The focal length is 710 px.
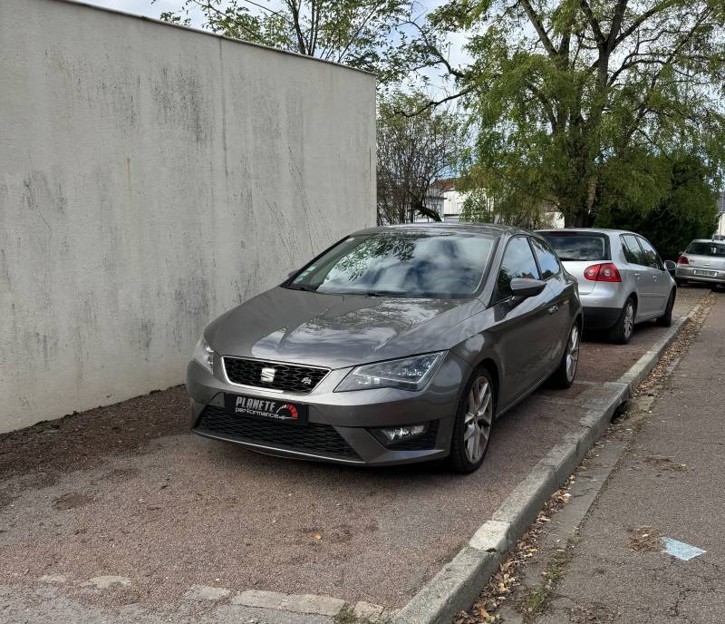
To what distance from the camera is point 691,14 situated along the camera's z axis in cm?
1850

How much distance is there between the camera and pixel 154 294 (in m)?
6.46

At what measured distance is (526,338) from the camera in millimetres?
5406

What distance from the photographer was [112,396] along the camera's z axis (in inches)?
242

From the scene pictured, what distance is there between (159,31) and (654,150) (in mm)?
14887

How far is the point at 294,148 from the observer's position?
7.97 m

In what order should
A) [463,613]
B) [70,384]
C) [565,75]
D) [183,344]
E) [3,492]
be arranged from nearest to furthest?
[463,613] < [3,492] < [70,384] < [183,344] < [565,75]

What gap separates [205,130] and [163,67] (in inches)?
27.3

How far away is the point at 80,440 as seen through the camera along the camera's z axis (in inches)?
205

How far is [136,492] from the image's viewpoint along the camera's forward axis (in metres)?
4.18

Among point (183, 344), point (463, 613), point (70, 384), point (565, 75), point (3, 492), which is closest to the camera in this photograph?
point (463, 613)

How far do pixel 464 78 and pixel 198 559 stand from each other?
21982 mm

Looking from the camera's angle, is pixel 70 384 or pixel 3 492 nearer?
pixel 3 492

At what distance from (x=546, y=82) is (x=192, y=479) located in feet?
49.4

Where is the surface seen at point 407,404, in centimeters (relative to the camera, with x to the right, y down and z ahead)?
(25, 51, 398)

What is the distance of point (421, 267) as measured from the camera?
5297 mm

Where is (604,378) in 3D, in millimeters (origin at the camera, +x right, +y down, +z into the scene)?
(2542, 701, 7496)

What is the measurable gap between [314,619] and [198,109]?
5168 millimetres

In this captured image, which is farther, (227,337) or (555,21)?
(555,21)

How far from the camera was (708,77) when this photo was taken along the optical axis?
1814 centimetres

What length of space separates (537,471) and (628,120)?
49.1ft

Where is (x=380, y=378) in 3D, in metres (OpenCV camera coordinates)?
(0.10, 0.37, 4.01)

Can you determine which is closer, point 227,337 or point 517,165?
point 227,337
